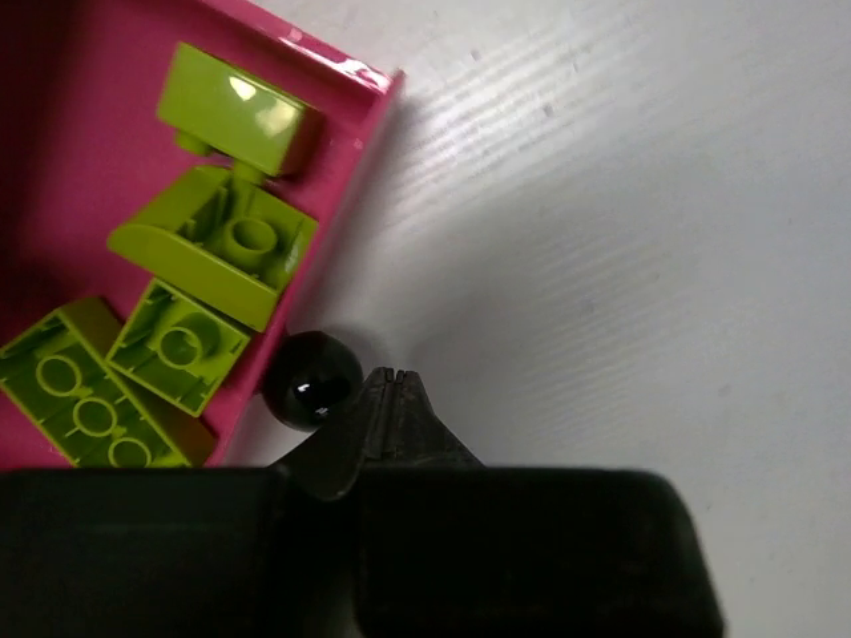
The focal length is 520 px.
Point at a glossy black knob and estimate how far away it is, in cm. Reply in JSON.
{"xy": [314, 375], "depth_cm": 15.1}
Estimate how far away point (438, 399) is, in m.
0.182
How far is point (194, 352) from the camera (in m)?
0.156
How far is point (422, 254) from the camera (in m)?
0.171
